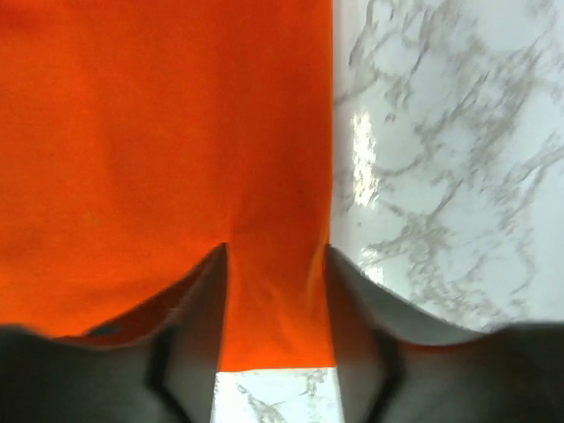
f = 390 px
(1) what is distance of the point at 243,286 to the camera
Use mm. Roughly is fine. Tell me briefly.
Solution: 164 millimetres from the camera.
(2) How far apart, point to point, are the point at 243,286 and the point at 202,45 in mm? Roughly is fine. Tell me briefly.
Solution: Close to 96 millimetres.
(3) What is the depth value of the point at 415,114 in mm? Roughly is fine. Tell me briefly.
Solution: I'd say 152 millimetres.
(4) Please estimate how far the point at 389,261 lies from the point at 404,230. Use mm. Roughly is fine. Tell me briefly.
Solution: I'd say 15 millimetres.
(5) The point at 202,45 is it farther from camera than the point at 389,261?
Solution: nope
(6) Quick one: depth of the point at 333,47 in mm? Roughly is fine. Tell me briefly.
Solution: It's roughly 146 millimetres from the lens.
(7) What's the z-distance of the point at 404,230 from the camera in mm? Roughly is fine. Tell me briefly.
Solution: The camera is 166 millimetres from the point at 404,230.
